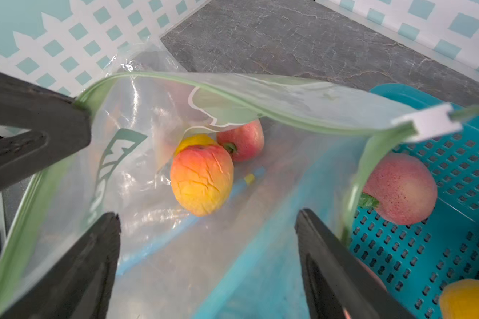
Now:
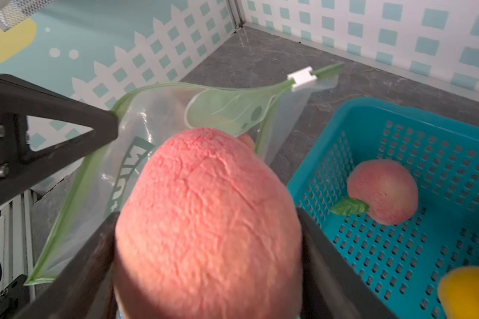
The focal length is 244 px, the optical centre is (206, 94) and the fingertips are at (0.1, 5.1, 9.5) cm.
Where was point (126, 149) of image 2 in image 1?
[107, 144]
